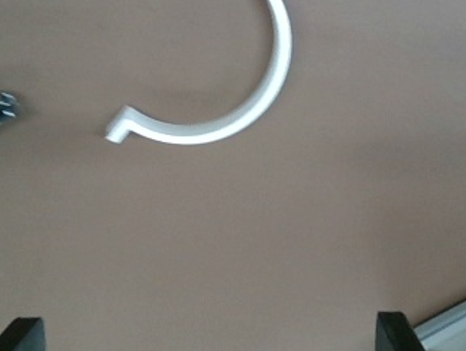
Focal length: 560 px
Getting the fingertips onto the white curved plastic strip at column 130, row 119 requires moving 84 mm left, 34 mm up and 285 mm forward.
